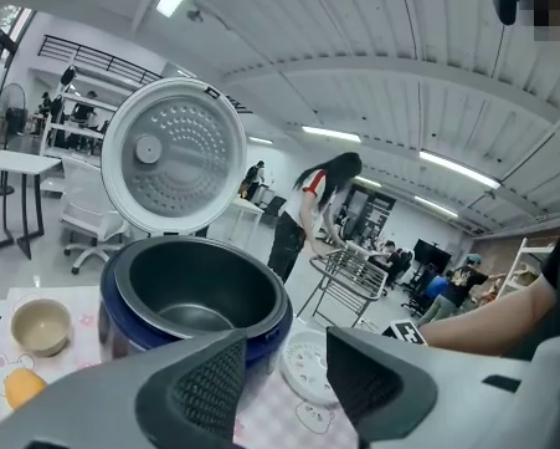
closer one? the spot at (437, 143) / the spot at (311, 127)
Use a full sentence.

Between the spot at (437, 143) and the spot at (311, 127), the lens is nearest to the spot at (437, 143).

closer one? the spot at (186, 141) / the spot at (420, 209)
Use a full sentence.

Between the spot at (186, 141) and the spot at (420, 209), the lens is nearest to the spot at (186, 141).

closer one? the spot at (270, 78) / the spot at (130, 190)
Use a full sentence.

Between the spot at (270, 78) and the spot at (130, 190), the lens is nearest to the spot at (130, 190).

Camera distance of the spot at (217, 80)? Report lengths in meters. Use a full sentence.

From where the picture was taken, the spot at (217, 80) is about 3.13 metres away.

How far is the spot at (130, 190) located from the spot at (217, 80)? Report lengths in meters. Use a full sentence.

Between the spot at (130, 190) and the spot at (217, 80), the distance is 4.13 metres.

